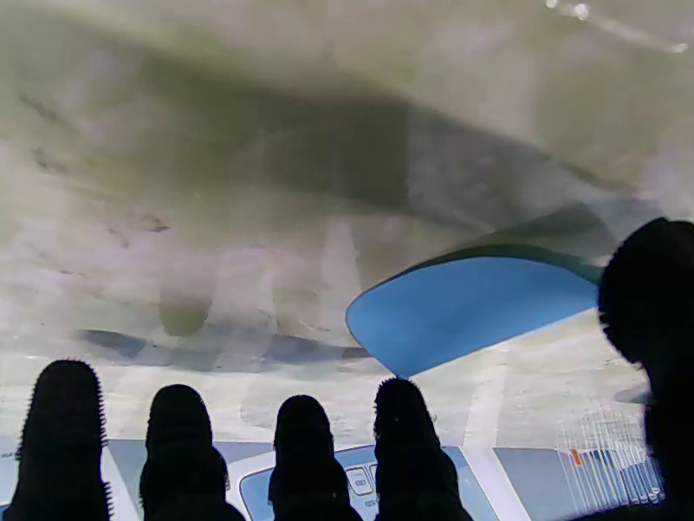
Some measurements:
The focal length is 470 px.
**Of the surface at x=649, y=58 and the surface at x=193, y=411, is the latter farther from the camera? Answer in JSON.**
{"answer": true}

**depth from camera for the surface at x=548, y=301
(in inches) Answer in JSON.**
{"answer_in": 5.0}

**Tell me how far into the scene the surface at x=126, y=175 sits, measured from the camera. (in inches) Answer in JSON.**
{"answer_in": 3.0}

**At what distance from the camera does the surface at x=350, y=289 appear? (in inches) Answer in JSON.**
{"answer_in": 5.0}

**Find out if the surface at x=437, y=259 is farther than 2.5 inches from the camera
Answer in JSON.**
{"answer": true}

**Please tell me the depth of the surface at x=158, y=80 as seen from the camera. (in inches) Answer in JSON.**
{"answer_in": 2.4}

**how far is it the surface at x=548, y=301 to the surface at x=350, y=289
(in inches) Answer in JSON.**
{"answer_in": 2.0}

**Next, the distance between the surface at x=126, y=175 and the surface at x=437, y=259. (in inches) Answer in JSON.**
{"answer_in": 2.8}

